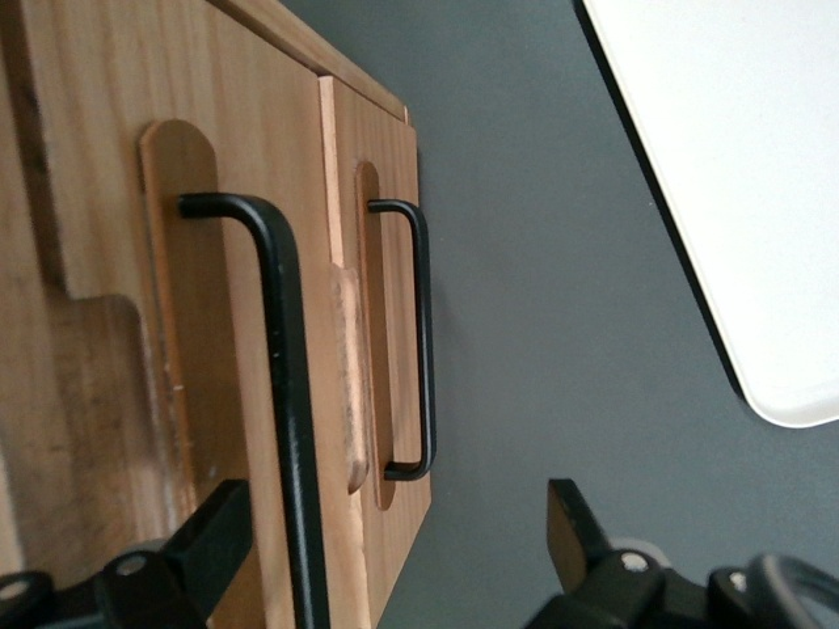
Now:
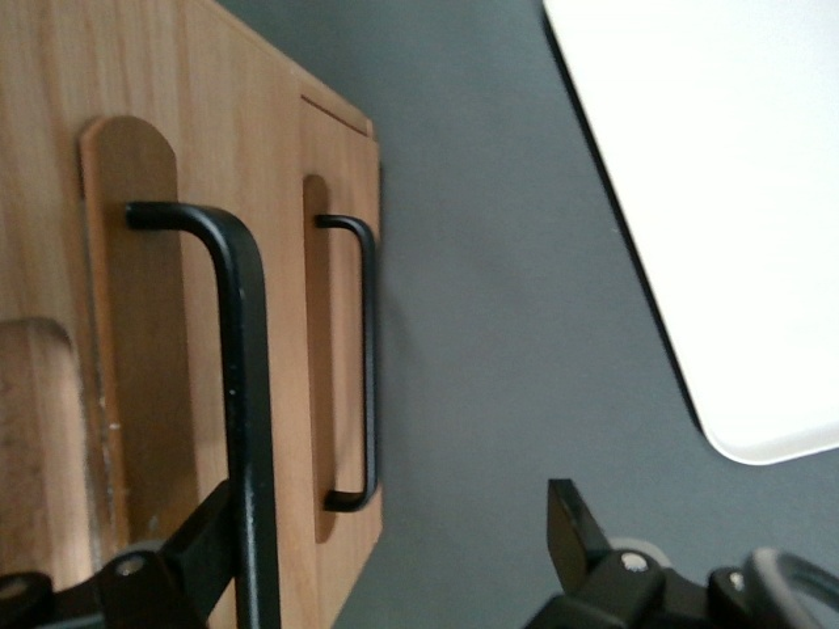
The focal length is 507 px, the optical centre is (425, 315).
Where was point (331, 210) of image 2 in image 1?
[380, 195]
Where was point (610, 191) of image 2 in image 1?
[645, 166]
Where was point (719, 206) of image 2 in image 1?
[755, 175]
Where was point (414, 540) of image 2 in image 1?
[462, 512]
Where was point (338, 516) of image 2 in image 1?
[397, 486]
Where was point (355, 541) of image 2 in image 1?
[411, 510]
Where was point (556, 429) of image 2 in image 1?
[597, 400]
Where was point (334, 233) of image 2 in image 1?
[385, 216]
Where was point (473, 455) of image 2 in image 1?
[517, 428]
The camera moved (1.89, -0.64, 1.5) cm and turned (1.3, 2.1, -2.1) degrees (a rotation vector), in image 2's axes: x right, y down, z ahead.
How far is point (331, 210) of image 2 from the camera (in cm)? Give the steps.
Same point in image 1: (380, 195)
Lens distortion: small
With the camera's turn undone = (380, 195) rotated by (-1.3, -2.1, 2.1) degrees = (366, 205)
Disparity in x = 366 − 331 = 35 px
Pixels from centre = 366 − 425 = -59 px
Depth = (focal length × move right − pixels from centre × move ahead) / disparity = (507 × 1.89 − (-59) × 1.5) / 35 = (958.23 − (-88.5)) / 35 = 1046.73 / 35 = 29.9 cm
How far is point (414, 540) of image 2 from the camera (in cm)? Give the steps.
Same point in image 1: (462, 512)
Lens distortion: small
With the camera's turn undone = (462, 512) rotated by (-1.3, -2.1, 2.1) degrees = (436, 526)
Disparity in x = 436 − 414 = 22 px
Pixels from centre = 436 − 425 = 11 px
Depth = (focal length × move right − pixels from centre × move ahead) / disparity = (507 × 1.89 − 11 × 1.5) / 22 = (958.23 − 16.5) / 22 = 941.73 / 22 = 42.8 cm
